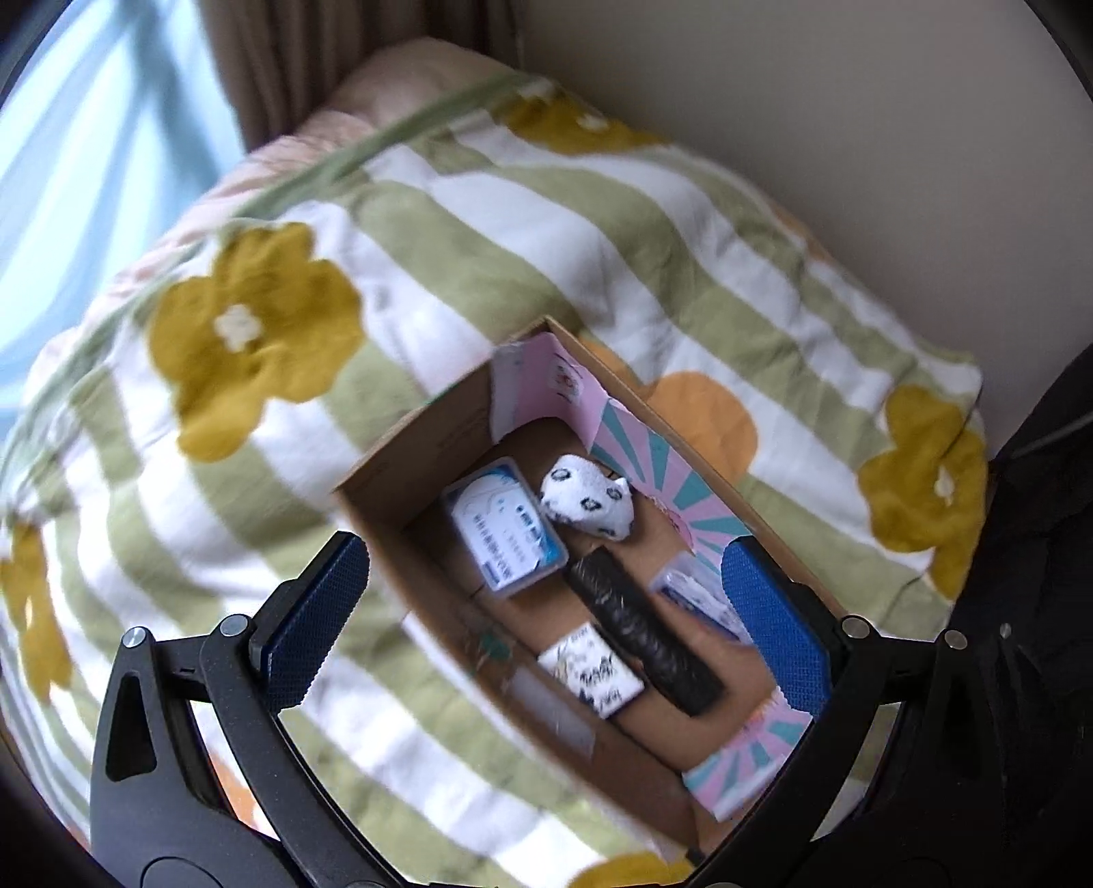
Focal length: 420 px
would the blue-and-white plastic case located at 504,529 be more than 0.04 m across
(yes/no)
Yes
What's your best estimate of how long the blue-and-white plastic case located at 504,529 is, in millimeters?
88 mm
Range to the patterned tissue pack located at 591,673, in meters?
0.245 m
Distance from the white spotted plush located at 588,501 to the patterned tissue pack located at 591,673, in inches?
4.8 in
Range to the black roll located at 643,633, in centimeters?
25.6 cm
